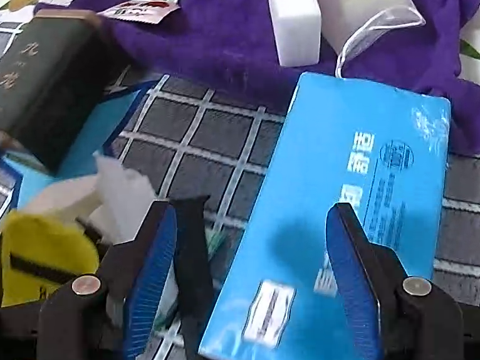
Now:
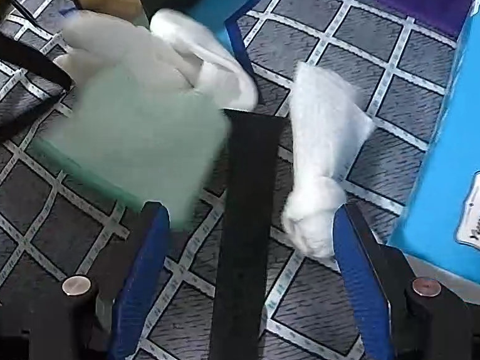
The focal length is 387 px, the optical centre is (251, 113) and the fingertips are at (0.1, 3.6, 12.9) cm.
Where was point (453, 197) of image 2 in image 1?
[245, 303]
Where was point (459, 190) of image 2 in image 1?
[250, 297]
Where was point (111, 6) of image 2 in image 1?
[13, 149]
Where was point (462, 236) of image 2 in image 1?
[249, 334]
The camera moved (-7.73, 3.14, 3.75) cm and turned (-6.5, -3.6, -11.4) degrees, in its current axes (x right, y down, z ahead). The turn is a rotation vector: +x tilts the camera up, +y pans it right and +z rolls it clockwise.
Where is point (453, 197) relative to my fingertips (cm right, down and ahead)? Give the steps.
Same point in image 1: (245, 303)
Lens distortion: too large to triangulate
Estimated depth ≈ 11.7 cm
Right of the camera ≈ 6.9 cm
Down from the camera ≈ 2.9 cm
Offset = (right, down, depth) - fingertips = (6.9, 2.9, 11.7) - (0.1, 3.6, 12.9) = (6.8, -0.7, -1.2) cm
Between the fingers? no
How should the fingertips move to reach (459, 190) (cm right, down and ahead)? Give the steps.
Same point in image 1: (250, 297)
Lens distortion: too large to triangulate
Estimated depth ≈ 11.8 cm
Right of the camera ≈ 7.2 cm
Down from the camera ≈ 2.7 cm
Offset = (right, down, depth) - fingertips = (7.2, 2.7, 11.8) - (0.1, 3.6, 12.9) = (7.1, -0.9, -1.1) cm
Between the fingers? no
